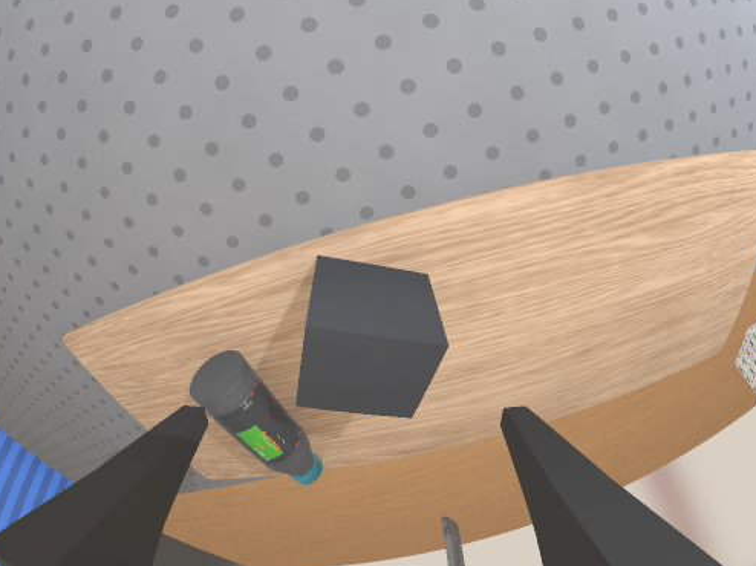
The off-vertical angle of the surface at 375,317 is 0°.
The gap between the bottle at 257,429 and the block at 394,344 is 0.04 meters.
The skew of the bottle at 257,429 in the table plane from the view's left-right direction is 72°.
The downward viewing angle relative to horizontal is 56°.
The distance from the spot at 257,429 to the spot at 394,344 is 0.13 meters.
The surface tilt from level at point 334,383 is 0°.
